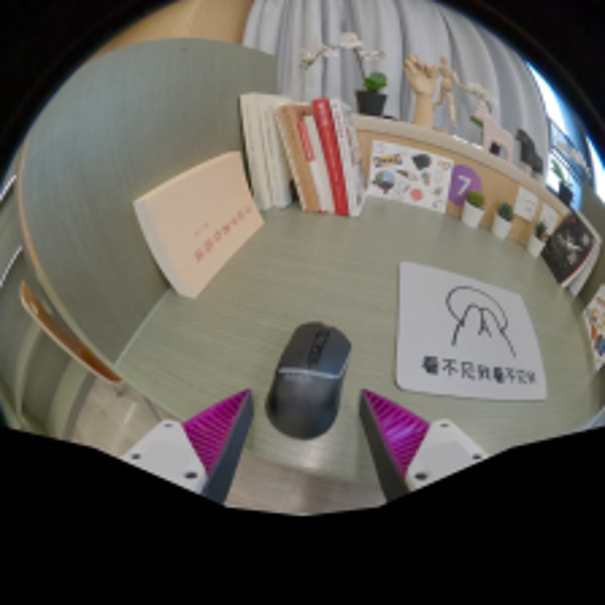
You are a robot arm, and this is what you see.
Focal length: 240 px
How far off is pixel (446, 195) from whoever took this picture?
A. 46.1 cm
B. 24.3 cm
A
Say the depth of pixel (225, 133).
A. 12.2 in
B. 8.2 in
A
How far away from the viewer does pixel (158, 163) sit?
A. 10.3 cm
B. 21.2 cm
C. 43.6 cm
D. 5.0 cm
B
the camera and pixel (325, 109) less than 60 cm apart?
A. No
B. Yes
B
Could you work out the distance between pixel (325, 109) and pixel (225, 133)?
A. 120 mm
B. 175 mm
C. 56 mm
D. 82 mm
B
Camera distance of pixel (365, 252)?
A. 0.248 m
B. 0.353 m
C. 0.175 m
B
